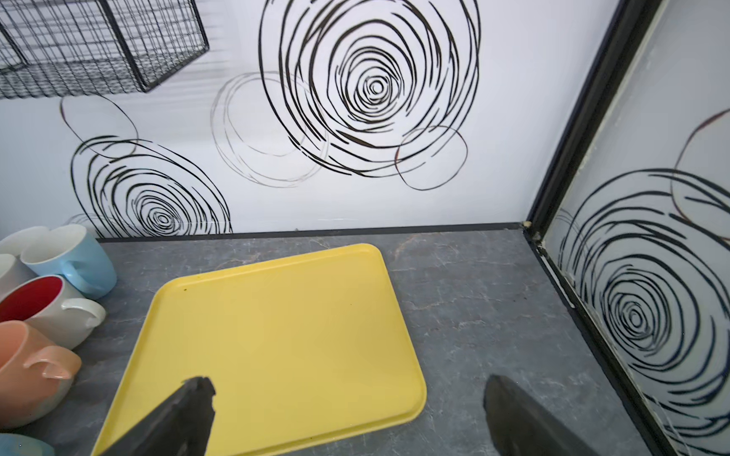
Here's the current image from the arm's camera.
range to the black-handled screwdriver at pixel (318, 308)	Not in this picture.
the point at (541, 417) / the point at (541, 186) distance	54.1 cm.
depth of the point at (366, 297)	43.8 cm.
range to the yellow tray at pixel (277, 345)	38.7 cm.
